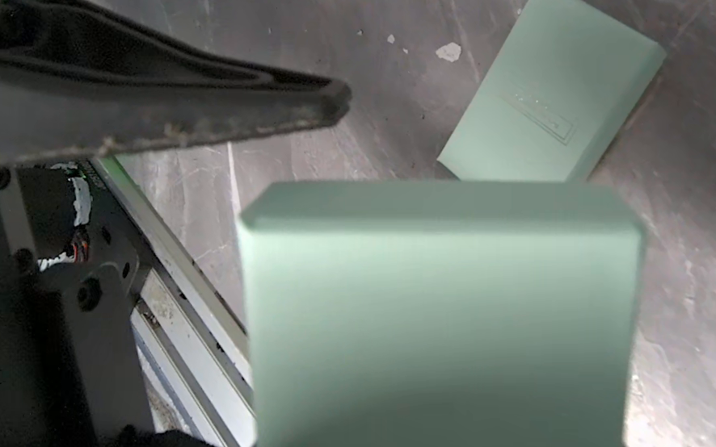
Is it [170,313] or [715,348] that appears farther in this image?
[170,313]

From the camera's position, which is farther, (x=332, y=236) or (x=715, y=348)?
(x=715, y=348)

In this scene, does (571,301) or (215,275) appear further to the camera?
(215,275)

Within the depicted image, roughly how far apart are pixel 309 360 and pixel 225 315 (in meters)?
0.285

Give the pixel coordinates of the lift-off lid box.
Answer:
(441, 337)

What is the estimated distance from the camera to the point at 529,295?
71mm

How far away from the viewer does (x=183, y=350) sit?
37.5 cm

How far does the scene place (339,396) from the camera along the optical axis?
7.9 cm

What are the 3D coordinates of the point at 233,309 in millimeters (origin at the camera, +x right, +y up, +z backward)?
(-72, -45, -348)

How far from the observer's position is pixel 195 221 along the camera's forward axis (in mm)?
372

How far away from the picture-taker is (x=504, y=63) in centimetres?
20.1

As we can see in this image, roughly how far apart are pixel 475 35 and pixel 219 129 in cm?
17.3

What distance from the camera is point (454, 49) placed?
246 millimetres

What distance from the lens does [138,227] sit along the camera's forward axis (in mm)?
413

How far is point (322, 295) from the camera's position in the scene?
0.247 ft

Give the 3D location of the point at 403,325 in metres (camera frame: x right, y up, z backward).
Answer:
(0.007, -0.012, -0.075)

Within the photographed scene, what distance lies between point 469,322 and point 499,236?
11 mm

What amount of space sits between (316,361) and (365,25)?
23.2 centimetres
